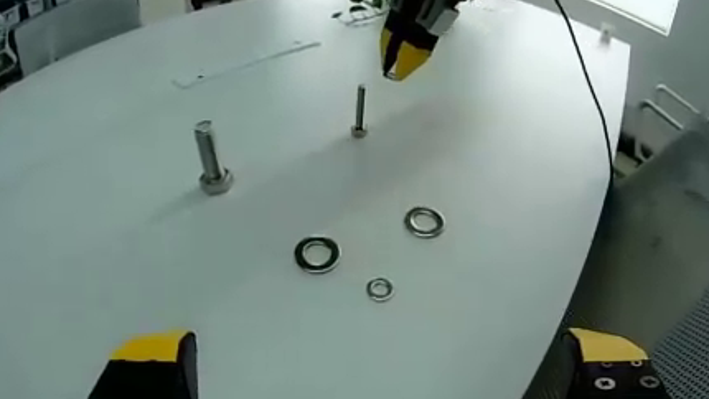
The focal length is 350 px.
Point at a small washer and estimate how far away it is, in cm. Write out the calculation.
Location: (307, 243)
Endpoints: (294, 254), (338, 254)
Span in the image = 338 − 294 = 44 px
True span ≈ 3.4 cm
Distance = focal length × true span / span in the image = 350 × 3.4 / 44 = 27.0 cm
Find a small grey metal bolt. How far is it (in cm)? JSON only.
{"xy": [215, 178], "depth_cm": 29.7}
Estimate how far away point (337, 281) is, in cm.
24.5
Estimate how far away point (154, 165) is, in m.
0.327
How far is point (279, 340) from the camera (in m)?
0.204
